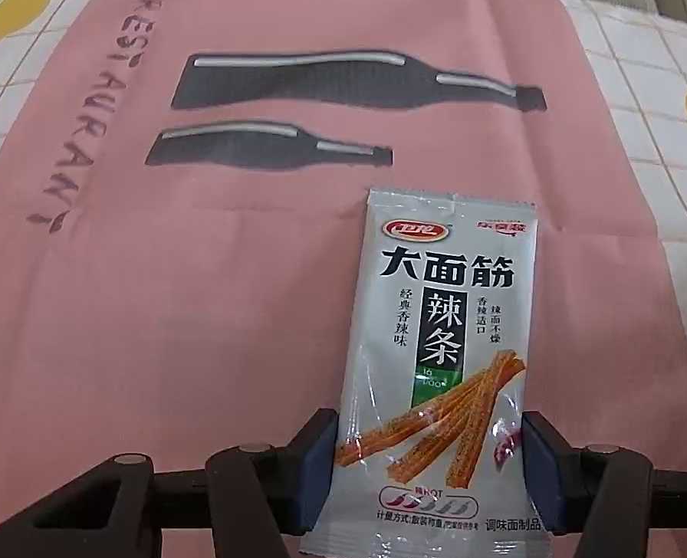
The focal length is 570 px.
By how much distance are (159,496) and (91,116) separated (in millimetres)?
200

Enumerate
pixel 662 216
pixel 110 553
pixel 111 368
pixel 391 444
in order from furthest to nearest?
pixel 662 216, pixel 111 368, pixel 391 444, pixel 110 553

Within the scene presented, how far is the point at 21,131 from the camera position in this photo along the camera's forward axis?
23.2 centimetres

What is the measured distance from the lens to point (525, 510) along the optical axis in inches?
5.33

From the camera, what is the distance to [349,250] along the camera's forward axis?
0.204m

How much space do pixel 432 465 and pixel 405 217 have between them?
0.076 meters

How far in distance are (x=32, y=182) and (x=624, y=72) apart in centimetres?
30.8

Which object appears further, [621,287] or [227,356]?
[621,287]

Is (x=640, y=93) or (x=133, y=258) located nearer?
(x=133, y=258)

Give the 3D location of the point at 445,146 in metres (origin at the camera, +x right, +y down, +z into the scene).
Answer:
(0.042, -0.056, 0.236)

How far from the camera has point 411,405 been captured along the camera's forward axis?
14.9 centimetres

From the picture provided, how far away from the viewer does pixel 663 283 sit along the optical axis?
20.4 cm

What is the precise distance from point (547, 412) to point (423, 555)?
0.068m

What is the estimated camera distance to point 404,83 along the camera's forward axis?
0.257 meters

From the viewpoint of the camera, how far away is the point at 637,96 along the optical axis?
0.271 metres

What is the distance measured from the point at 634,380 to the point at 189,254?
164mm

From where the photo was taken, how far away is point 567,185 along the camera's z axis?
228 mm

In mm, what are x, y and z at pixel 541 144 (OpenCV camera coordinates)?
(88, -61, 241)

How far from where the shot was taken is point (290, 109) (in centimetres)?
24.2

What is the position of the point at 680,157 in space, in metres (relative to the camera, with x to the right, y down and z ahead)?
(0.167, -0.063, 0.247)

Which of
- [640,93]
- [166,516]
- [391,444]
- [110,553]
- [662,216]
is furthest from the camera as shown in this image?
[640,93]

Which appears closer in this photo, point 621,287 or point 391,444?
point 391,444

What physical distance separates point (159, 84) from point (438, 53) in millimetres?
138
